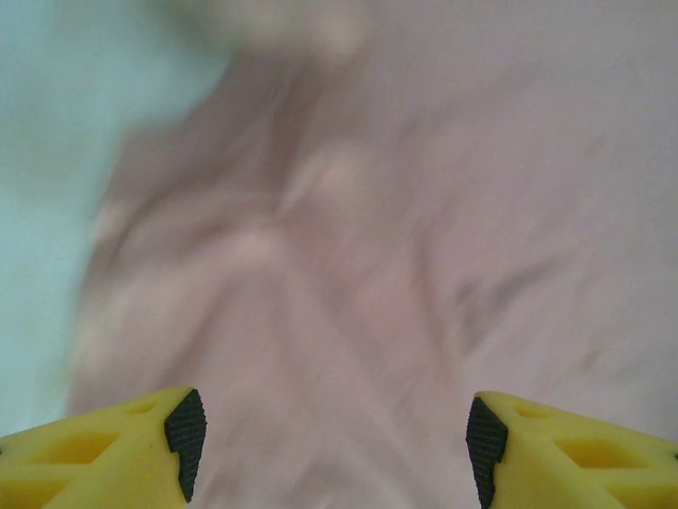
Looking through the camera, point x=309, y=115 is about 19 cm away.
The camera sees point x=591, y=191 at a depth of 25 cm.
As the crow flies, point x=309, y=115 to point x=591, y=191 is 18 cm.
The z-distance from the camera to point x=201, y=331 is 17 cm.
